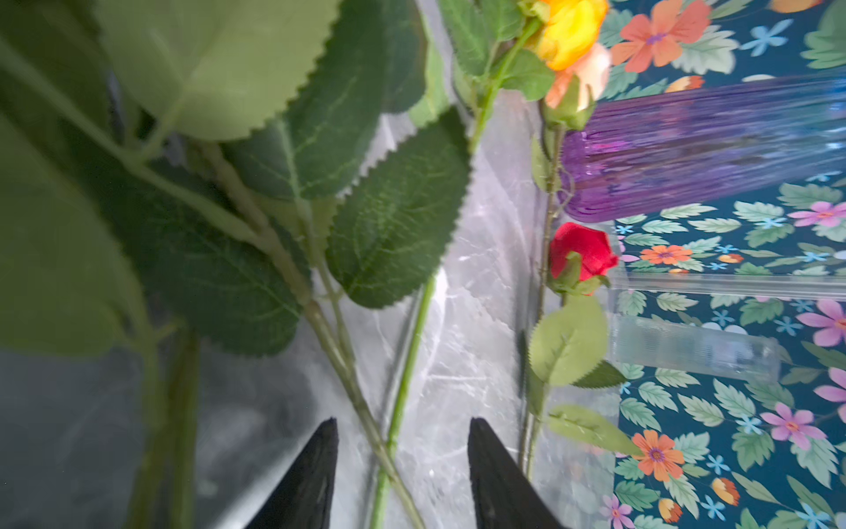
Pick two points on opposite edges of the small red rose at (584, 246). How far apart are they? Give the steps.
True span ~ 4.4 cm
Edge pixels: (580, 280), (587, 227)
Apparent span = sqrt((587 - 580)**2 + (280 - 227)**2) = 53 px
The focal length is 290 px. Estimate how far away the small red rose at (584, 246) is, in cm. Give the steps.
Depth = focal length * true span / apparent span = 290 * 4.4 / 53 = 24.1 cm
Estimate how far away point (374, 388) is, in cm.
12.3
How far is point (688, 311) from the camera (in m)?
0.695
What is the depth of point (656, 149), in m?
0.239
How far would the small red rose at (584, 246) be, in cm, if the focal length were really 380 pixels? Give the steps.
Depth = focal length * true span / apparent span = 380 * 4.4 / 53 = 31.5 cm
